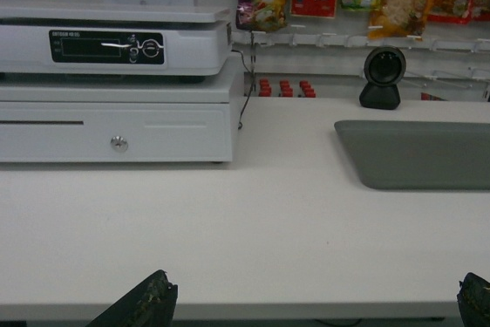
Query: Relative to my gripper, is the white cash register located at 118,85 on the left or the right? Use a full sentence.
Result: Relative to the end effector, the white cash register located at 118,85 falls on the left.
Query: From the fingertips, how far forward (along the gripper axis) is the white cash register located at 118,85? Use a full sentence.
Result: Only counting the approach direction, the white cash register located at 118,85 is forward of the fingertip plane by 15.1 in.
